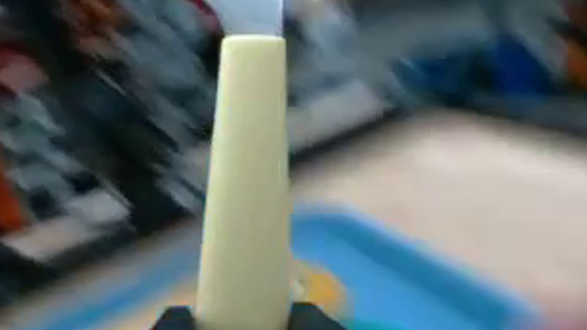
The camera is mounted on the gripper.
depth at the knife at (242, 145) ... 11.0 cm
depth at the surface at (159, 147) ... 63.3 cm
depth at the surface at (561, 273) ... 47.6 cm
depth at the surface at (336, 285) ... 51.4 cm
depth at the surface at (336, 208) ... 61.9 cm
